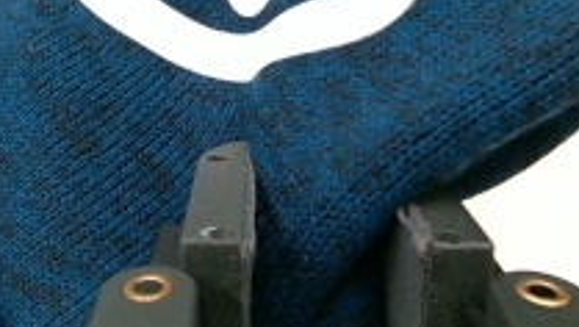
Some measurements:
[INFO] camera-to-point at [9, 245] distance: 10.5 cm
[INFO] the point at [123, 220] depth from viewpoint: 10.0 cm
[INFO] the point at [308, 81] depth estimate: 9.0 cm
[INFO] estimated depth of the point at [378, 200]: 7.8 cm
